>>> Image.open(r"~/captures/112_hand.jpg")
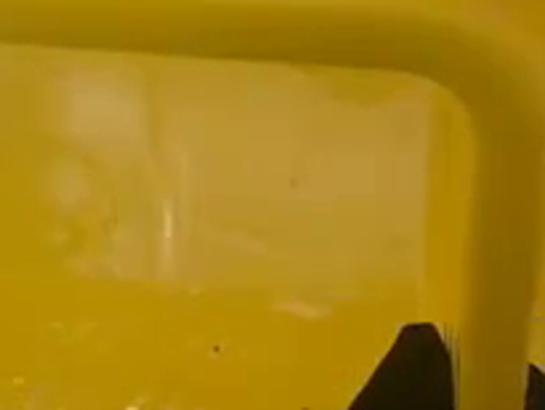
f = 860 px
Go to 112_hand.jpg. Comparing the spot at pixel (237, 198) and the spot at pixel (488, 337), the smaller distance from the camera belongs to the spot at pixel (488, 337).
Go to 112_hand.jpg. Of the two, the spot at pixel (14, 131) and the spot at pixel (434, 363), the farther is the spot at pixel (14, 131).
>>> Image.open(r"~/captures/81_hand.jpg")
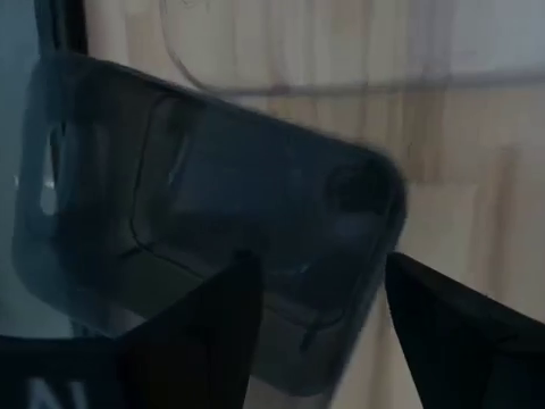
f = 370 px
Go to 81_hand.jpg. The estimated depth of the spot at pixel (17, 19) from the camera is 0.305 m.
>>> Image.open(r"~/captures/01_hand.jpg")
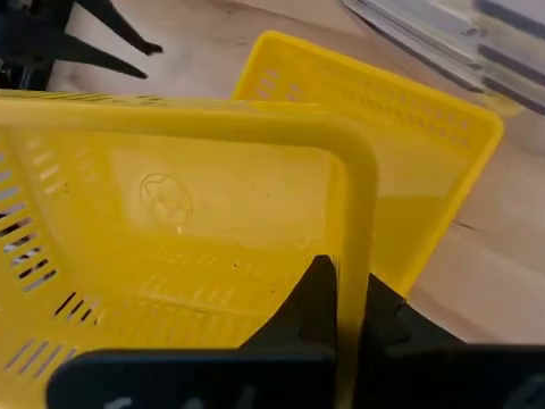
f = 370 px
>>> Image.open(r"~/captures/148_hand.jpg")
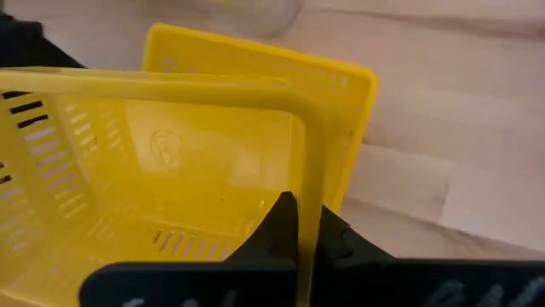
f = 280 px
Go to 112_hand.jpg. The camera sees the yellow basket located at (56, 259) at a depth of 0.156 m.
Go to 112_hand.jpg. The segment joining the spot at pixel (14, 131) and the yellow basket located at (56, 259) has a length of 0.023 m.
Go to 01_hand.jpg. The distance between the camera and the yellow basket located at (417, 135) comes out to 0.226 m.
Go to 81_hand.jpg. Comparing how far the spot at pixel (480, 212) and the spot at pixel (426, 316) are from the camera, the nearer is the spot at pixel (426, 316).
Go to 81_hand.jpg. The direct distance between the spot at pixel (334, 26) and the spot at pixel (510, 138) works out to 0.129 m.
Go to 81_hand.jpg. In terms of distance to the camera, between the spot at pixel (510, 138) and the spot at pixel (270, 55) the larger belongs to the spot at pixel (270, 55).
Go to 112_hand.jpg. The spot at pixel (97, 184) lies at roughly 0.149 m from the camera.
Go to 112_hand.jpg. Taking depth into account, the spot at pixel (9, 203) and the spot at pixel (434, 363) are 0.091 m apart.
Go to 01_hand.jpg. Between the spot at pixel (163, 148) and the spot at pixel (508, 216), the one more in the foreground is the spot at pixel (163, 148).
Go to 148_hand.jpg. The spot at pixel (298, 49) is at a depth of 0.215 m.
